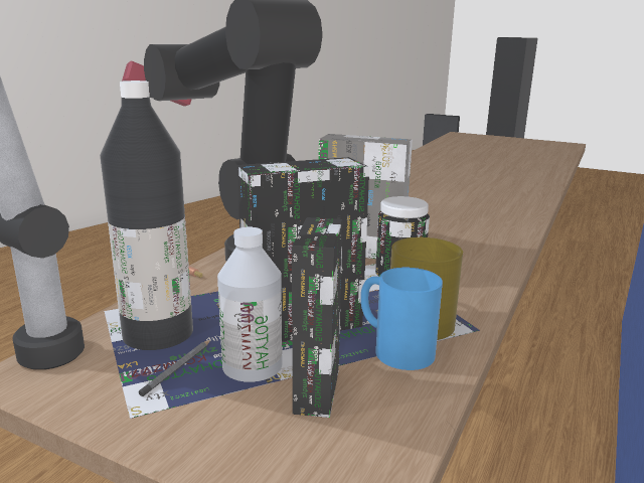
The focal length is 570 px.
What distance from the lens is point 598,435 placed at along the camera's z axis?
156.1 cm

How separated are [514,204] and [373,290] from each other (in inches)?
23.52

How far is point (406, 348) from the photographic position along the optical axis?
0.645 m

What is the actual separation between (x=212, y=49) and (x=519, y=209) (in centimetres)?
76.1

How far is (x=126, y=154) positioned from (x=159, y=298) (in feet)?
0.564

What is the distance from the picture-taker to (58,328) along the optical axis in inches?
25.68

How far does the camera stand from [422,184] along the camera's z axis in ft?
4.804

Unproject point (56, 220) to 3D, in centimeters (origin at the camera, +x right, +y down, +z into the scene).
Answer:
(-28.6, -2.2, 61.2)

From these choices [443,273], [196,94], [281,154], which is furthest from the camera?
[196,94]

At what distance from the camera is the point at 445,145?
6.519ft

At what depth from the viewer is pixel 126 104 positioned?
2.017 ft

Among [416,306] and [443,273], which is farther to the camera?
[443,273]

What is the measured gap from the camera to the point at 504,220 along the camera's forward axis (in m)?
1.189

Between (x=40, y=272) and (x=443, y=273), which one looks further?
(x=443, y=273)

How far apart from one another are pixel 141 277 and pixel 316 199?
221mm

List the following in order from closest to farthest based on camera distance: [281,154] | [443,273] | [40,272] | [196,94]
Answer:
[40,272] → [443,273] → [281,154] → [196,94]

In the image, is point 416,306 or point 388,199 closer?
point 416,306

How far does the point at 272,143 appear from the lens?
855 millimetres

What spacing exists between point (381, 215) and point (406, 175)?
105 millimetres

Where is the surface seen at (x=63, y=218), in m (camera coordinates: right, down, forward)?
(-0.282, -0.025, 0.618)

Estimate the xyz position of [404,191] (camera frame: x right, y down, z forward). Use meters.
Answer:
(0.134, -0.081, 0.925)

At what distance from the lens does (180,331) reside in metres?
0.699

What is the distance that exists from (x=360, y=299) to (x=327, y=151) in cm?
31.9
